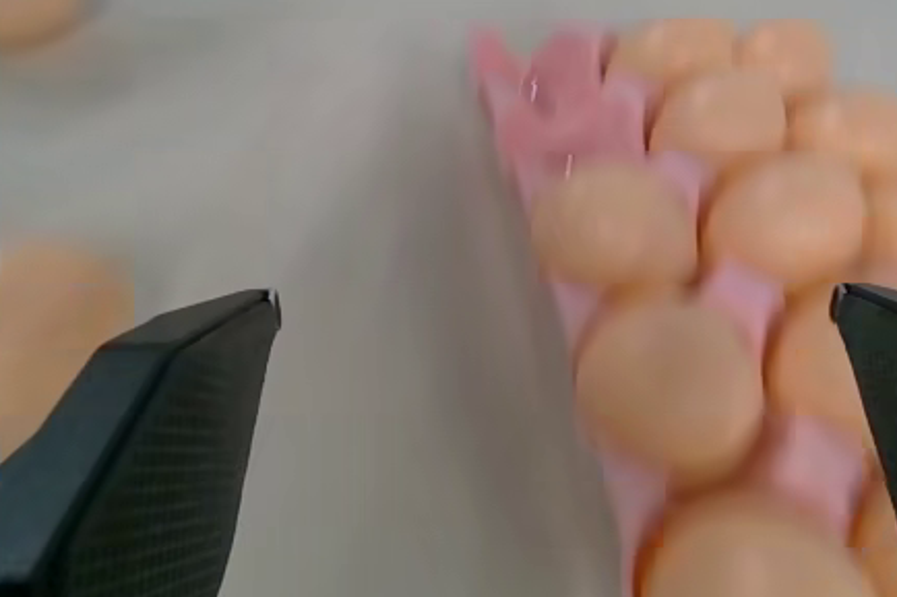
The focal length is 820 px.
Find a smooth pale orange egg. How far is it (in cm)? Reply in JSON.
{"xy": [726, 116], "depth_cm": 24.9}
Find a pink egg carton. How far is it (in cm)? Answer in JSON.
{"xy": [557, 114], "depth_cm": 26.6}
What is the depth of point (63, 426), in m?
0.064
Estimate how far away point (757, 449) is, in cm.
17.4
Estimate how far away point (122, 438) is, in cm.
6.3
